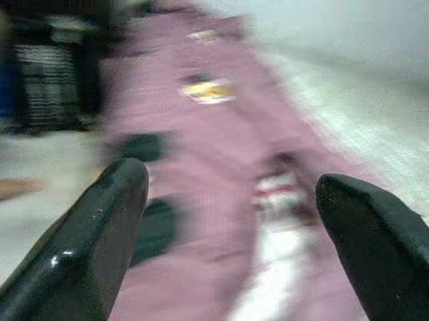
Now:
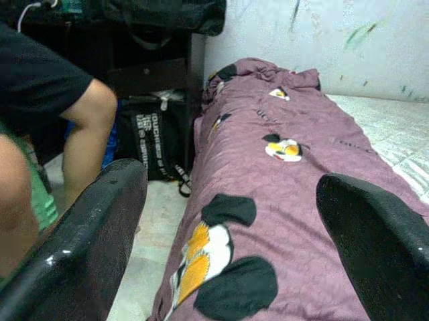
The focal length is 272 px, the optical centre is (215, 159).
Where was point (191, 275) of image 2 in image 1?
hidden
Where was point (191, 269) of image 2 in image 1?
hidden
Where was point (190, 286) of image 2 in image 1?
hidden
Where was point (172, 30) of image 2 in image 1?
out of view
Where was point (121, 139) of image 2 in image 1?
[15, 75]
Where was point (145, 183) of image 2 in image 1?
on the gripper
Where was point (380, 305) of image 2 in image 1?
on the gripper
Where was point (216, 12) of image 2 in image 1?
out of view
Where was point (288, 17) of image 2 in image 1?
out of view
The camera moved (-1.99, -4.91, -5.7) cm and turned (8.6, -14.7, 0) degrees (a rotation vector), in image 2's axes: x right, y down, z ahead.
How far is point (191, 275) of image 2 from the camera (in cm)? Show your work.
Same point in image 1: hidden, so can't triangulate
Depth ≈ 39.2 cm
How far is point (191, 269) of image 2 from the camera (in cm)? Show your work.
Same point in image 1: hidden, so can't triangulate
Depth ≈ 40.6 cm
